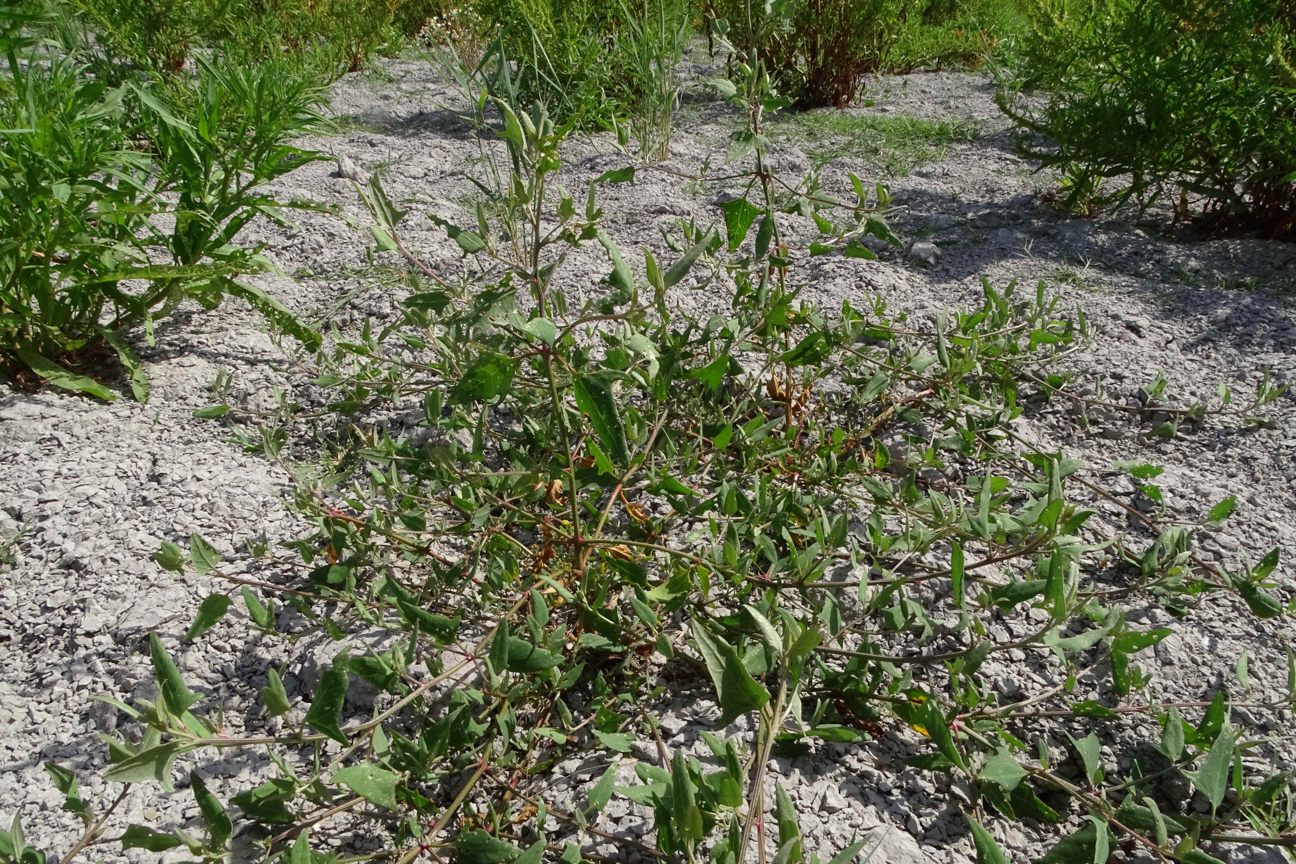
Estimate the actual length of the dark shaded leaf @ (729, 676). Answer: 5.9 centimeters.
